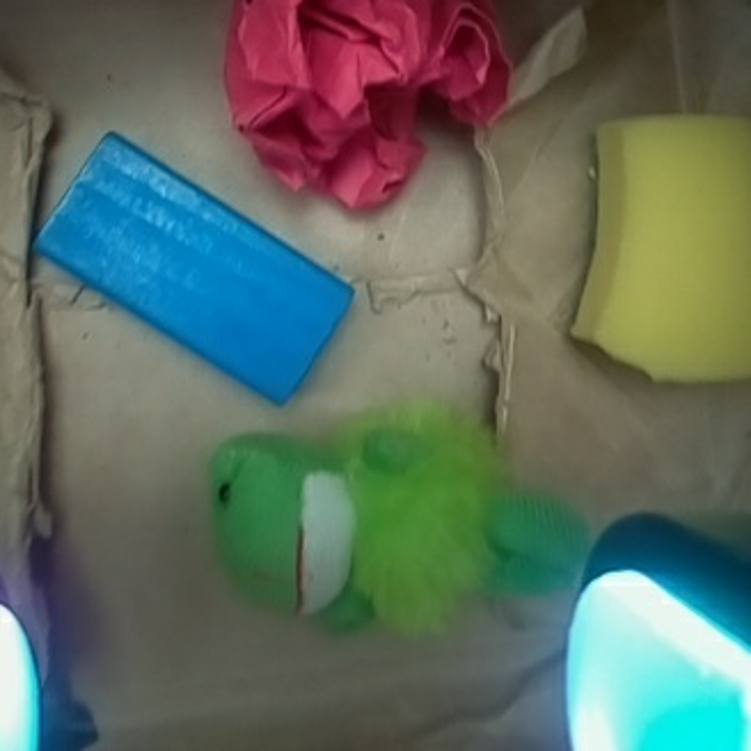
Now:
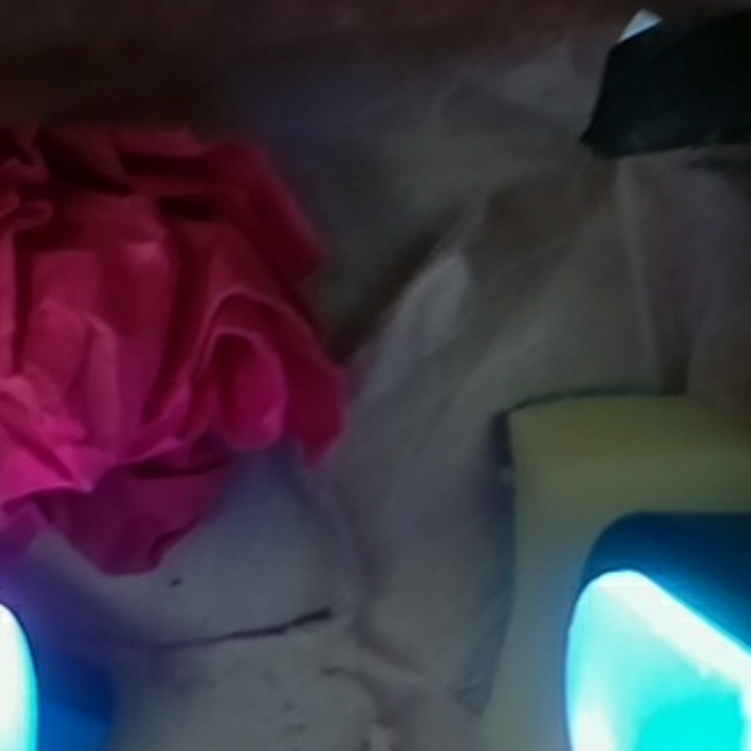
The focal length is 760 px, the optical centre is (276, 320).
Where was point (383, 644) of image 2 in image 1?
[507, 283]
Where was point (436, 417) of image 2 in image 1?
[548, 139]
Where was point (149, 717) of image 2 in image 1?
[362, 317]
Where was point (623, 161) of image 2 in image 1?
out of view
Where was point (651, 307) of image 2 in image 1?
[686, 77]
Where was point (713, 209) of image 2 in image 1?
[726, 12]
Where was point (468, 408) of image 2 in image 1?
[568, 135]
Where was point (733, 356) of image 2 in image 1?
[736, 105]
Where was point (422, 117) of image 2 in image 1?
out of view
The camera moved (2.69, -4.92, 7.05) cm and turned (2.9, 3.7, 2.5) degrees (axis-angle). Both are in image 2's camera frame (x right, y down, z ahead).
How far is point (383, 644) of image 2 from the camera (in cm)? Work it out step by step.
Same point in image 1: (507, 283)
Lens distortion: small
Corrected for the turn = (507, 283) rotated by (-2.9, -3.7, -2.5) degrees = (453, 313)
Parallax in y = 313 - 644 = -331 px
Pixels from centre = 313 - 320 = -7 px
Depth = (focal length · move down - pixels from centre · move ahead) / parallax = (760 · (-4.92) - (-7) · 7.05) / (-331) = (-3739.2 - (-49.35)) / (-331) = -3689.85 / (-331) = 11.1 cm
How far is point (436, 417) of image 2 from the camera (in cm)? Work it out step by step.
Same point in image 1: (548, 139)
Lens distortion: small
Corrected for the turn = (548, 139) rotated by (-2.9, -3.7, -2.5) degrees = (484, 172)
Parallax in y = 172 - 417 = -245 px
Pixels from centre = 172 - 320 = -148 px
Depth = (focal length · move down - pixels from centre · move ahead) / parallax = (760 · (-4.92) - (-148) · 7.05) / (-245) = (-3739.2 - (-1043.4)) / (-245) = -2695.8 / (-245) = 11.0 cm
